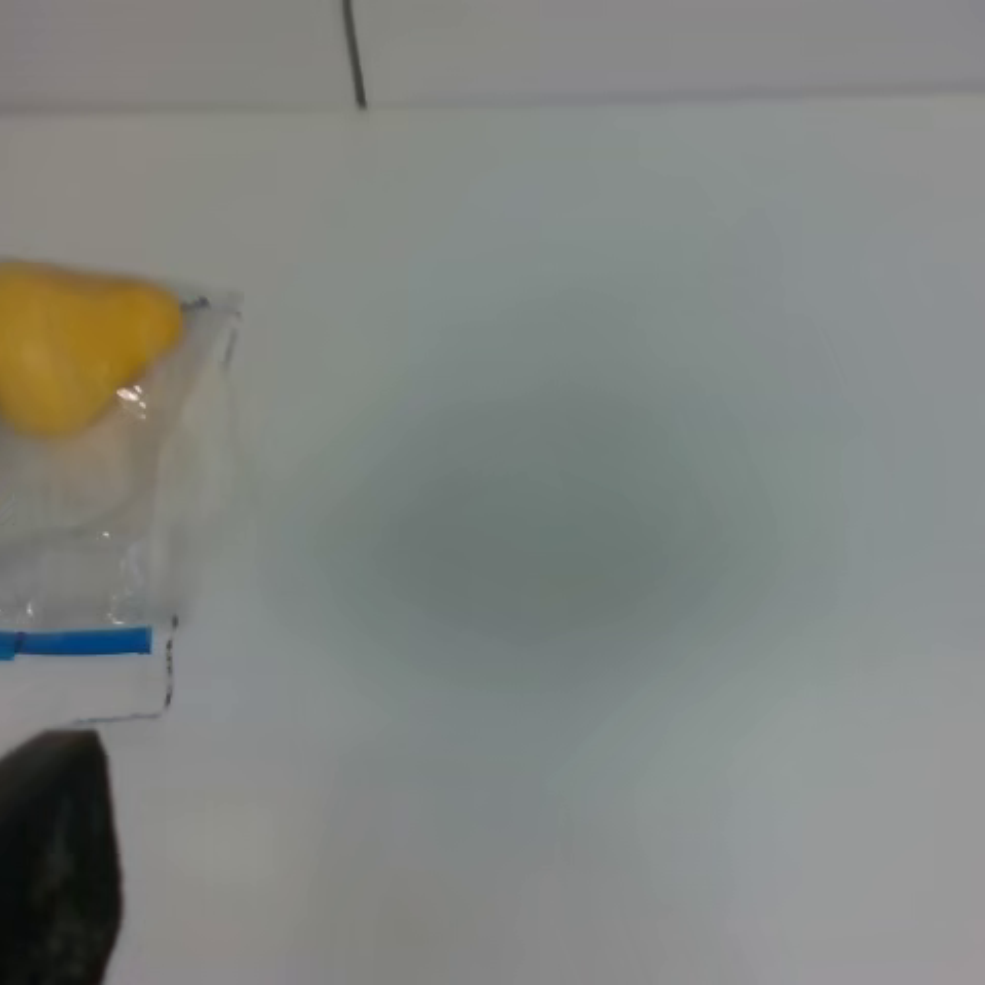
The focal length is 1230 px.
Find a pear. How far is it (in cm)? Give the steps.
Position in the image: (58, 341)
Edge pixels: (51, 436), (76, 269)
Size in the image = √((76 - 51)² + (436 - 269)²) = 169 px
Real size ≈ 6.8 cm
Distance from the camera = focal length · real size / size in the image = 1230 · 6.8 / 169 = 49.5 cm
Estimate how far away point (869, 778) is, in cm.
42.9
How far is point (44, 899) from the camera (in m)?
0.105
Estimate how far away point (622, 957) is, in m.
0.398
